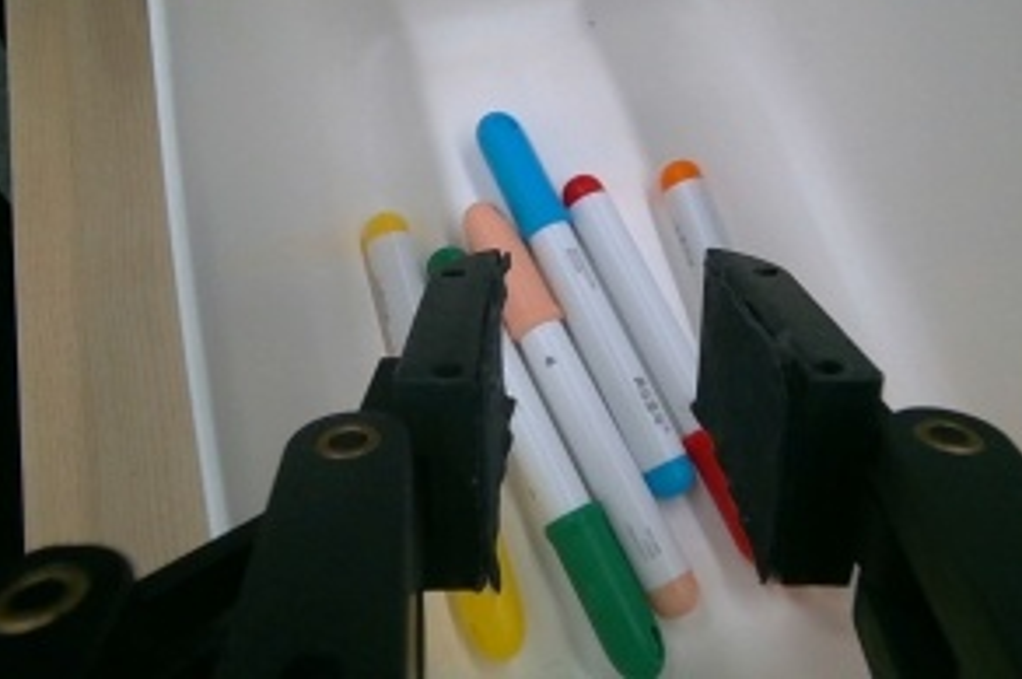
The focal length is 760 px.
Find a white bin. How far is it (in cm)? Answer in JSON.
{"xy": [943, 36], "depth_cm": 20.4}
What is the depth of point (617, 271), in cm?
23.6
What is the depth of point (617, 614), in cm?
20.2
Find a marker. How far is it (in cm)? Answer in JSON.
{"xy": [638, 407], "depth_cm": 22.1}
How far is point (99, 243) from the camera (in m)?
0.255
